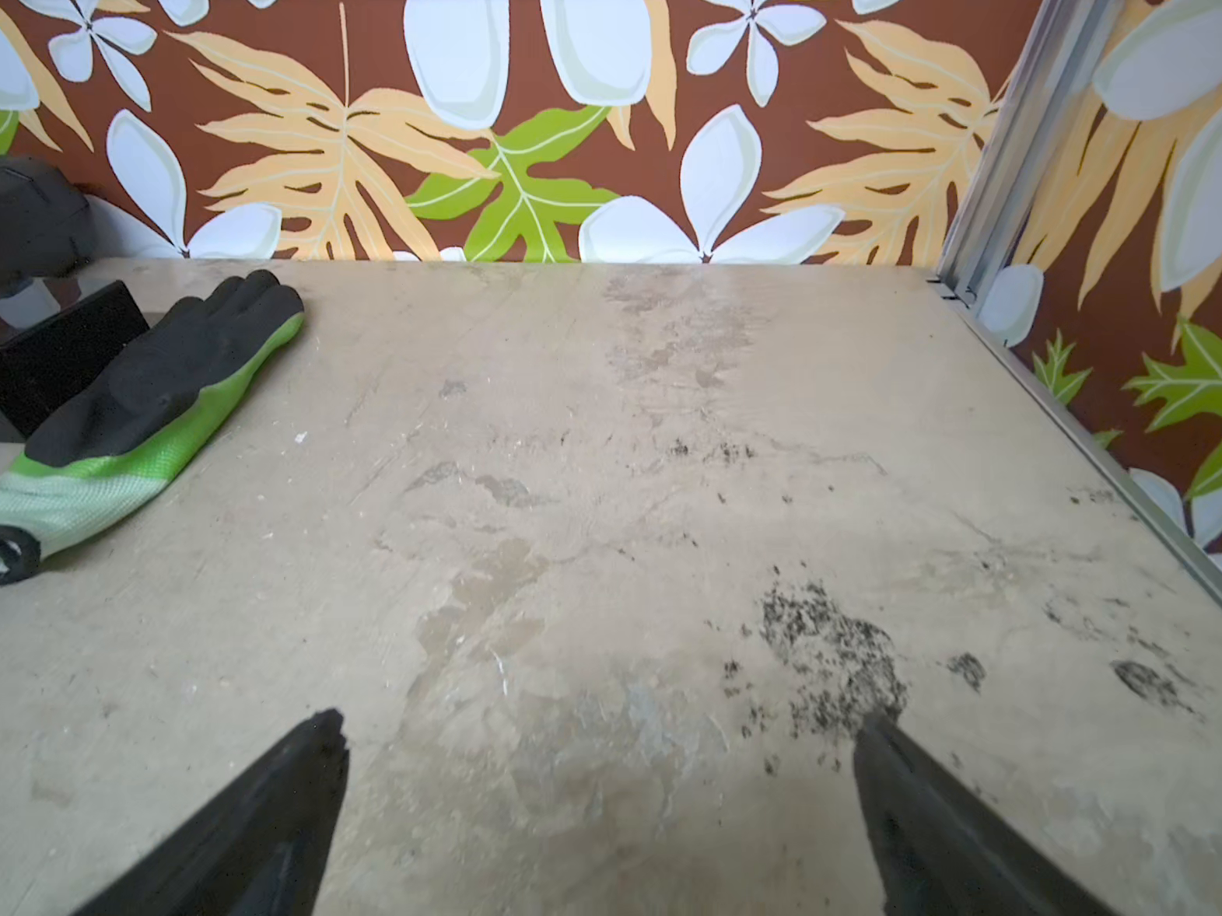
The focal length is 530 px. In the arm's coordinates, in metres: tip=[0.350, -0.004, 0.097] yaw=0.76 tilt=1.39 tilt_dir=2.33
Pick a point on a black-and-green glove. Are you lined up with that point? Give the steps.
Black-and-green glove: pixel (127, 420)
Going straight down, the gripper lands at: (593, 897)
Error right in the picture ≈ -0.242 m
Error up in the picture ≈ 0.179 m
Picture right, in the arm's axes = (cos(yaw), sin(yaw)) = (cos(0.76), sin(0.76)) = (0.725, 0.689)
Picture up, in the arm's axes = (-sin(yaw), cos(yaw)) = (-0.689, 0.725)
Move = error right · picture right + error up · picture up = -0.242 · (0.725, 0.689) + 0.179 · (-0.689, 0.725) = (-0.299, -0.037) m
Goal = tip + move = (0.350, -0.004) + (-0.299, -0.037) = (0.051, -0.041) m
Length of the move = √((-0.299)² + (-0.037)²) = 0.301 m
Lined up (within 0.02 m)? 0.301 ≥ 0.02, so no
